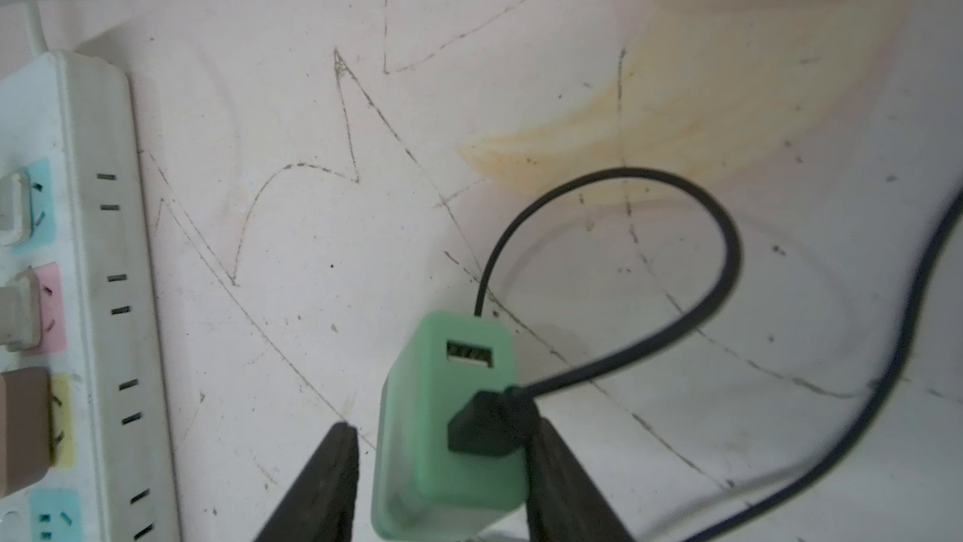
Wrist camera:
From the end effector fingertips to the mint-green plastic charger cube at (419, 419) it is 18 mm.
